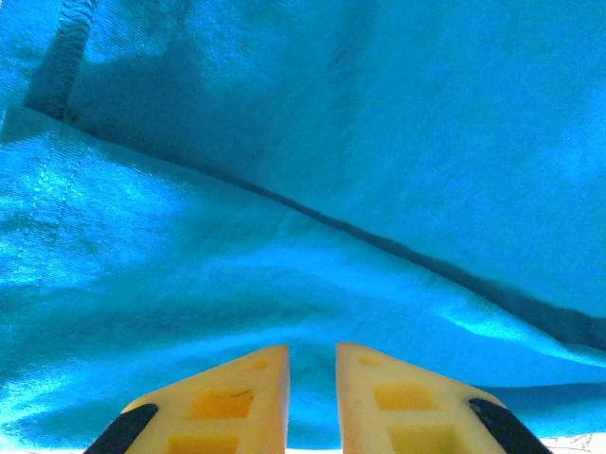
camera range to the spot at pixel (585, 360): 0.23 meters.
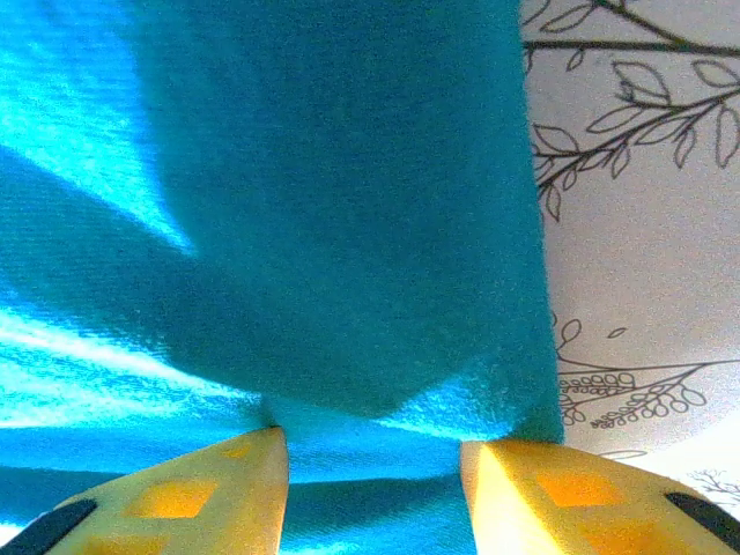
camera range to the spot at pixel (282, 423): 0.09 meters.
